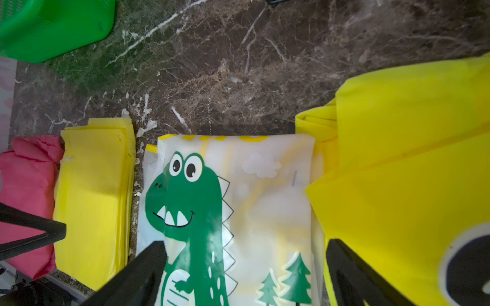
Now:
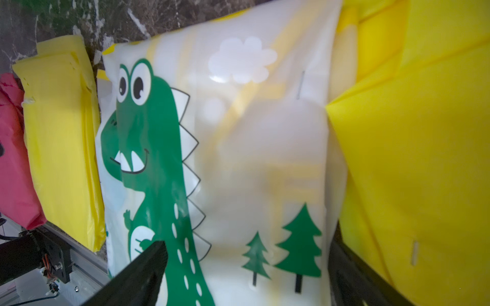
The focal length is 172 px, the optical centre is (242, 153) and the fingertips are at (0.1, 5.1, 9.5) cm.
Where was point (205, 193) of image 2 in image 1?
[236, 245]
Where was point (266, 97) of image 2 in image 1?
[275, 186]
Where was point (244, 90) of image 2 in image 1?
[262, 181]
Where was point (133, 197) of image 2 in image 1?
[174, 246]
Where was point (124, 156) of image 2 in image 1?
[170, 213]
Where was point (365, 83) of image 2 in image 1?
[329, 175]
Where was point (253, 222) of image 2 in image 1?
[267, 266]
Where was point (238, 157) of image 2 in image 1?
[256, 219]
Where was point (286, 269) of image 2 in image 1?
[289, 299]
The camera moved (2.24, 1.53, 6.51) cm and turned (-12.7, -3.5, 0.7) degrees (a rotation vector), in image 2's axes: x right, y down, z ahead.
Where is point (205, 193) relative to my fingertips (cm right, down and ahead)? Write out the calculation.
Same point in image 1: (236, 245)
Lens distortion: small
Corrected for the turn = (236, 245) rotated by (12.7, 3.5, -0.7) degrees = (247, 200)
Shift in x = 247 - 205 = 42 px
Pixels from centre = 247 - 242 = 5 px
Depth = (focal length * move right - pixels from centre * move ahead) / shift = (172 * 2.24 - 5 * 6.51) / 42 = (385.28 - 32.55) / 42 = 352.73 / 42 = 8.4 cm
Right of the camera = (x - centre x) * depth / focal length = (205 - 242) * 8.4 / 172 = -1.8 cm
Down from the camera = (y - centre y) * depth / focal length = (193 - 153) * 8.4 / 172 = 2.0 cm
Offset = (right, down, depth) - fingertips = (-1.8, 2.0, 8.4) - (0.1, 5.1, 9.5) = (-1.9, -3.1, -1.1) cm
If I closed now, would that point be between the fingertips? no
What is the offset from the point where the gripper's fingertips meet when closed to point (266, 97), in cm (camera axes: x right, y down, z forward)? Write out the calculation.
Same point in image 1: (275, 186)
Lens distortion: small, but non-square pixels can throw off triangulation
Depth by eye ≈ 8.2 cm
Right of the camera ≈ 1.1 cm
Down from the camera ≈ -2.5 cm
Offset = (right, down, depth) - fingertips = (1.1, -2.5, 8.2) - (0.1, 5.1, 9.5) = (1.0, -7.6, -1.3) cm
If I closed now, would that point be between the fingertips? no
